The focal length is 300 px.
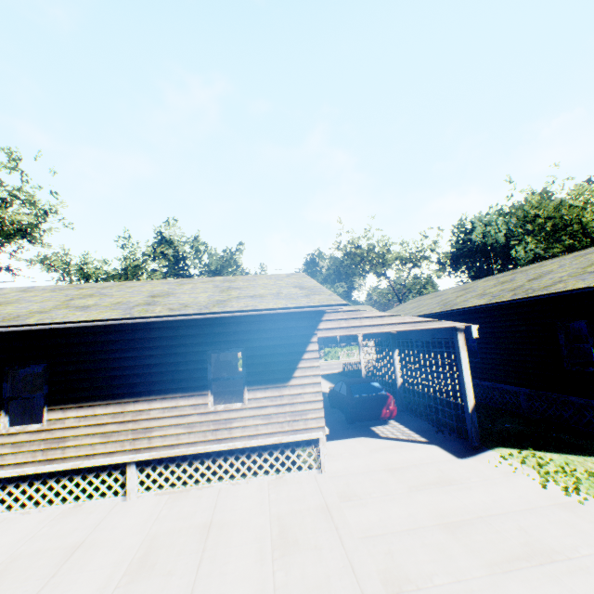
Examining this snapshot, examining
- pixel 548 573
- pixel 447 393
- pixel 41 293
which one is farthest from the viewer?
pixel 447 393

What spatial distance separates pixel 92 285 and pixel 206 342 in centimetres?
756

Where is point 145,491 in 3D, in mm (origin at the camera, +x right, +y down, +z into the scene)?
(-3894, 4989, 7621)

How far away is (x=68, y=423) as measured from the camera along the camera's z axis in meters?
7.55

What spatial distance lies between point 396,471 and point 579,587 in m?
4.08

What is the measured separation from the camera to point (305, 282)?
1118cm

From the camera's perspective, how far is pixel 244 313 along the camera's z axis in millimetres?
7281

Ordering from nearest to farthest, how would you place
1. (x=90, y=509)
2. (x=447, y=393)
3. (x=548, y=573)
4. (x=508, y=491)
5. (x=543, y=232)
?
(x=548, y=573) < (x=508, y=491) < (x=90, y=509) < (x=447, y=393) < (x=543, y=232)

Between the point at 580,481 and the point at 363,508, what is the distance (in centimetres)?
491

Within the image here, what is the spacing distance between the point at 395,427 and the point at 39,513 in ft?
36.0

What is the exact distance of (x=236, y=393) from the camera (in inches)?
634

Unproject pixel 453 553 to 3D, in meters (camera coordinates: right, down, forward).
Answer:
(2.58, 4.23, 4.89)

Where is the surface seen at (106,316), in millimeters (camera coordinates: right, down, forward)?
(-4465, 467, 6953)

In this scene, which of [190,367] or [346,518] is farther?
[190,367]

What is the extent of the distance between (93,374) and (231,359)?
10334 mm

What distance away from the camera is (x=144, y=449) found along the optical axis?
7.67 metres

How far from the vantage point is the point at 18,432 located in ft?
24.2

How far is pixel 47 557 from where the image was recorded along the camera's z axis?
5.59 metres

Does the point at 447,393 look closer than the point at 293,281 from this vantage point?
No

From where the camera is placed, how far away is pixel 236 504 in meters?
6.91

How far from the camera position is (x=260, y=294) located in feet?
29.8

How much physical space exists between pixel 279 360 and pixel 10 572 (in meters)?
6.37

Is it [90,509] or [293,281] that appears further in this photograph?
[293,281]
